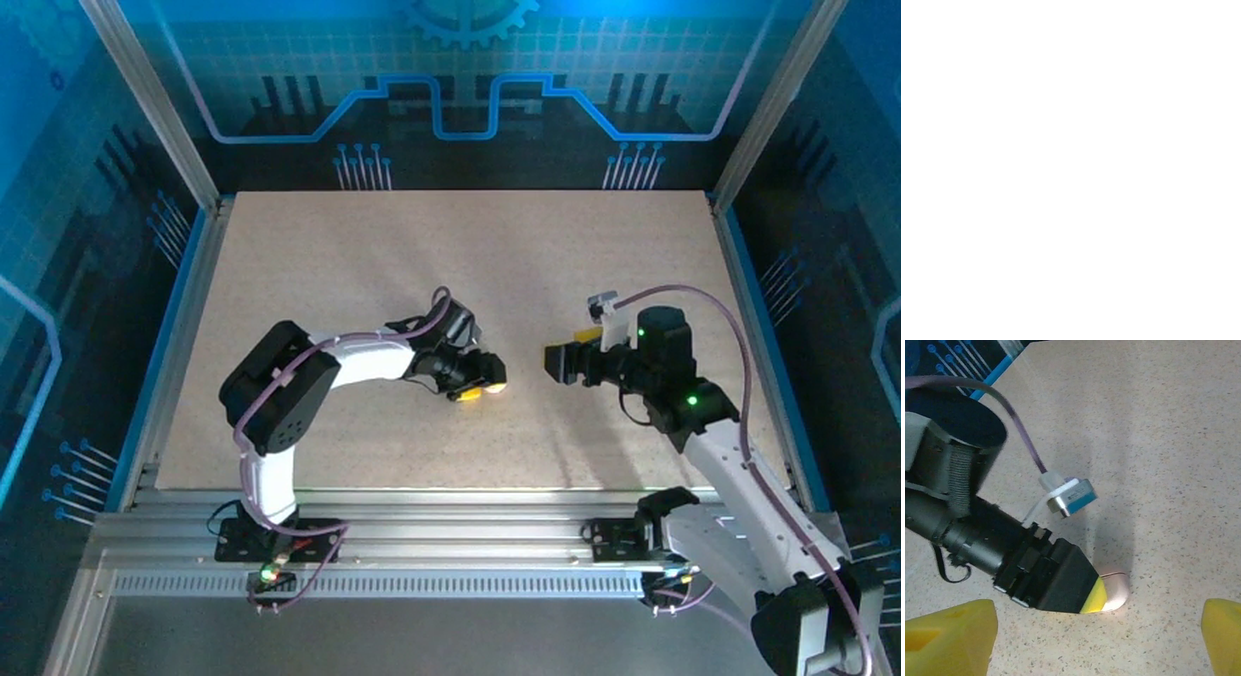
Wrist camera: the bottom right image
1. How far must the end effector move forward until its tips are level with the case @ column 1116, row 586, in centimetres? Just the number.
15.3
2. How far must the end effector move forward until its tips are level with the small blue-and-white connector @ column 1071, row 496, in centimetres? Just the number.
17.2
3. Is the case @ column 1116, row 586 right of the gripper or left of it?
right
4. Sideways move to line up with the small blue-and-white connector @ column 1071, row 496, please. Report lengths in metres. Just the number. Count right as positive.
-0.024
